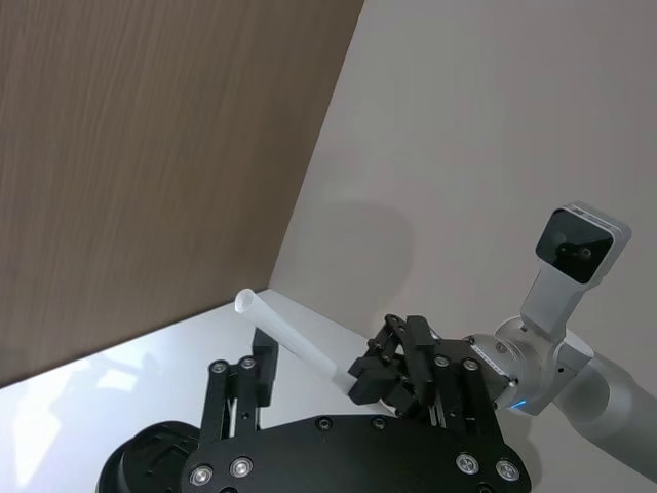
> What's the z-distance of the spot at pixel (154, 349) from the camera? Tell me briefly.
Relative to the camera, the spot at pixel (154, 349) sits at a depth of 543 millimeters.
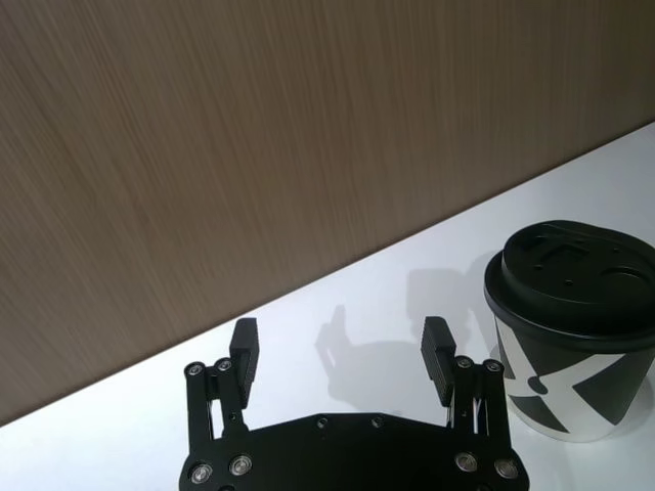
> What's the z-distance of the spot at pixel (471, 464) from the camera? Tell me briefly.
Relative to the camera, the spot at pixel (471, 464) sits at a depth of 108 millimeters.
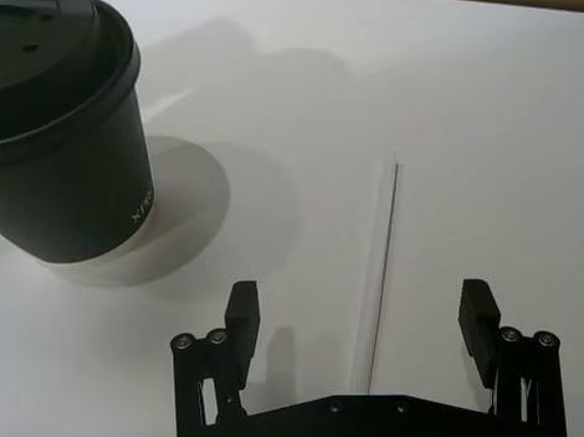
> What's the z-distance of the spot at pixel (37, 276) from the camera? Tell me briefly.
Relative to the camera, the spot at pixel (37, 276) sits at a depth of 229 millimeters.
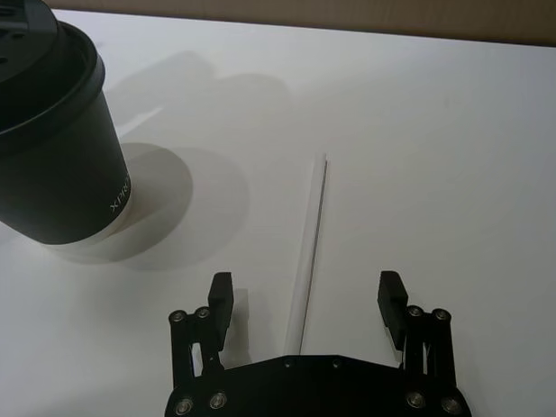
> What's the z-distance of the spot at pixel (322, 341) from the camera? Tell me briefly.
Relative to the camera, the spot at pixel (322, 341) sits at a depth of 177 millimeters.
